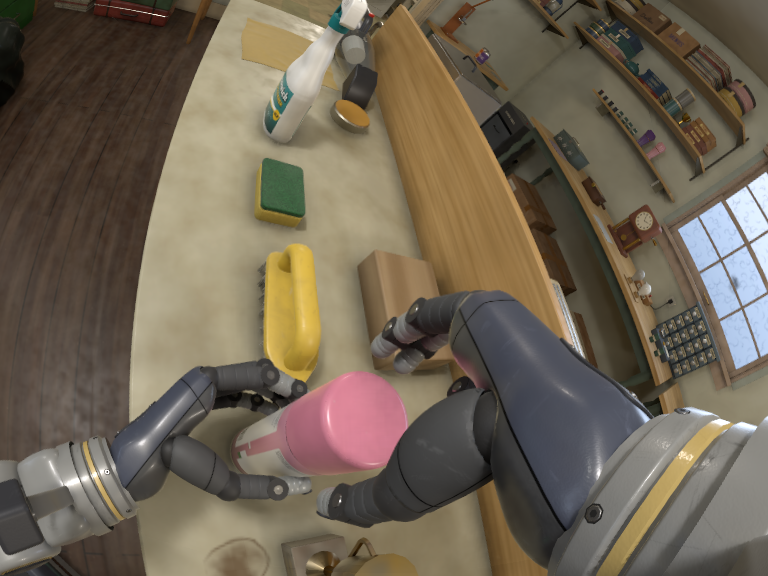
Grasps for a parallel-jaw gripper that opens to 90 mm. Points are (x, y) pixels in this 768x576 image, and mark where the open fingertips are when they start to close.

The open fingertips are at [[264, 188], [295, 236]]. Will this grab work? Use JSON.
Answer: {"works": false, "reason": "finger_hits_object"}

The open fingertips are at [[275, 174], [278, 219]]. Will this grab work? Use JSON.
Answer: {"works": false, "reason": "too_narrow"}

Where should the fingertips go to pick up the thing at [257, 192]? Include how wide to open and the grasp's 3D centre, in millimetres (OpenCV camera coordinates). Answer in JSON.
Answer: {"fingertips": [[246, 200], [304, 223]], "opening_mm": 89, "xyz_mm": [-149, -105, 479]}

